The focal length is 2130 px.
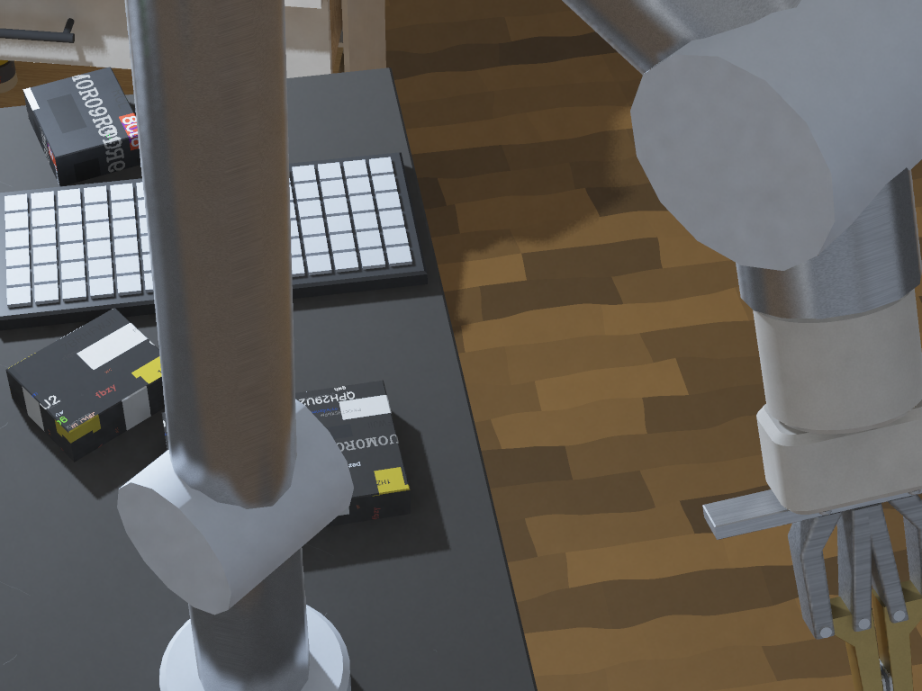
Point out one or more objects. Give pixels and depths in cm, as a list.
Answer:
- keyboard [106, 248]: 150.9 cm

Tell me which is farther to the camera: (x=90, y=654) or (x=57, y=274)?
(x=57, y=274)

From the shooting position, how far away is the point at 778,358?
0.764 meters

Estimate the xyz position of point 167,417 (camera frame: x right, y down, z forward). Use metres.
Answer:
(-0.146, 0.036, 1.063)

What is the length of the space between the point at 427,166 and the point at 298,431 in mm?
1875

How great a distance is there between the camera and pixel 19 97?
2617mm

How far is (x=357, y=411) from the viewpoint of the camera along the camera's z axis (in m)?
1.394

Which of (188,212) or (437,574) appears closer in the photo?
(188,212)

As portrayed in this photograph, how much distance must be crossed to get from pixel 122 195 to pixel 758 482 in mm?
1229

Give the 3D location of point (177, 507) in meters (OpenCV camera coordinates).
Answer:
(-0.142, 0.081, 1.073)

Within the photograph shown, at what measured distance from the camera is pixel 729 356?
272.2 cm

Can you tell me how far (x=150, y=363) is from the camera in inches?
55.73

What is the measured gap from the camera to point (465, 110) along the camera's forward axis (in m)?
3.047

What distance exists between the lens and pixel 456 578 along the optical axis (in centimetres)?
133.4

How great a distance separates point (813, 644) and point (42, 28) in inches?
43.98

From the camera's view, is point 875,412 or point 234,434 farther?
point 234,434

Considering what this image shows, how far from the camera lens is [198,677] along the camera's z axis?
1240mm

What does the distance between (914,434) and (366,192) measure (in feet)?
2.708
